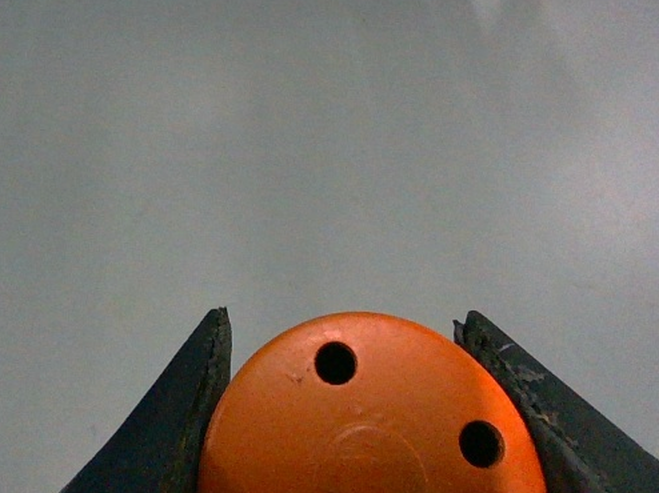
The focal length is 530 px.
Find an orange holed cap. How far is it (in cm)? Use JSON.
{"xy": [362, 421], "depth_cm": 7.0}
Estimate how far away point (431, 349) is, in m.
0.07
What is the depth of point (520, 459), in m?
0.07
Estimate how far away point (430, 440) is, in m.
0.07
